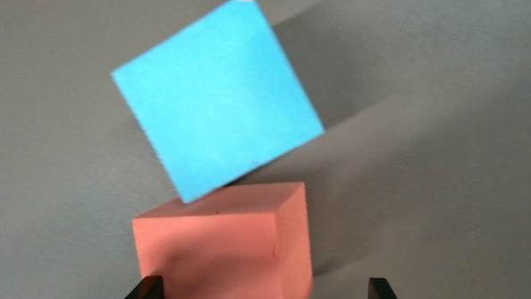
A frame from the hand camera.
Would the orange block at [229, 252] be too far away for the gripper fingertips to reach if they can move at most 2.1 centimeters in a straight line? True or false? -> True
Looking across the image horizontally, which side of the gripper fingers is the light blue block at [217, 99] on? -> Left
Does the light blue block at [217, 99] need to move down or up in the image so that it reaches the orange block at [229, 252]? -> Down
